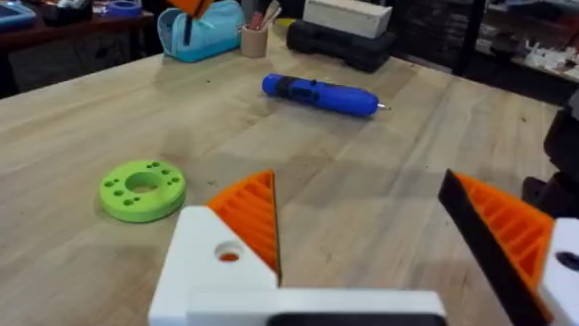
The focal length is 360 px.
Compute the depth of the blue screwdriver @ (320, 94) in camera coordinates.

about 0.616m

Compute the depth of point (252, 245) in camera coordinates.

about 0.115m

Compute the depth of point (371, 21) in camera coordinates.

about 0.823m

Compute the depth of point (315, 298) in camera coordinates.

about 0.086m

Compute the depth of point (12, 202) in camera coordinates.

about 0.358m

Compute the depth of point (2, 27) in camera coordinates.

about 0.829m

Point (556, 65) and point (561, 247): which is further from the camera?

point (556, 65)

